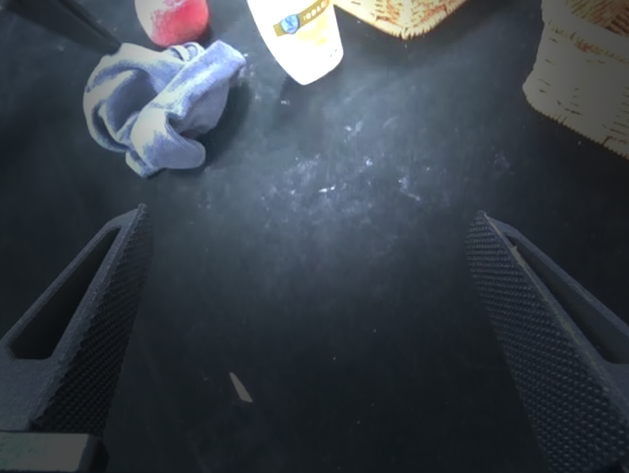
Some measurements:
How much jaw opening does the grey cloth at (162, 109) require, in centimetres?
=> 11.0
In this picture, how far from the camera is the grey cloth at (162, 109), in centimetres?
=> 33.3
